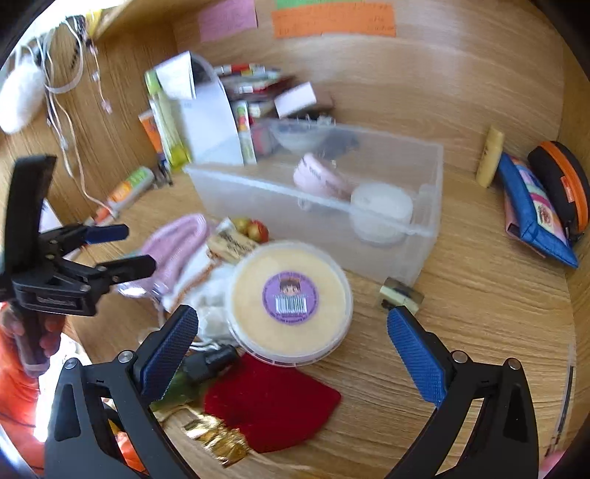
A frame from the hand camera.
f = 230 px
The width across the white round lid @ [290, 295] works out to 6.6 cm.
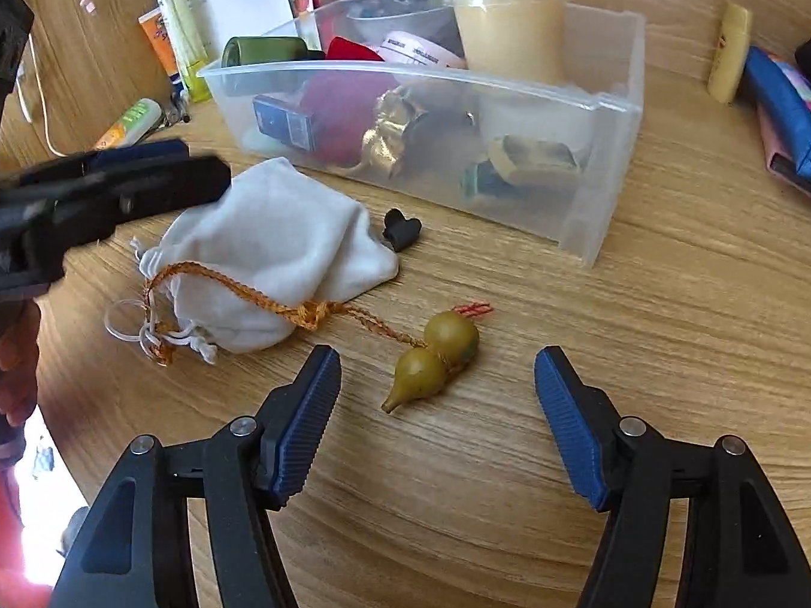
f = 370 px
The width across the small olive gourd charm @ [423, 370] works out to 1.6 cm.
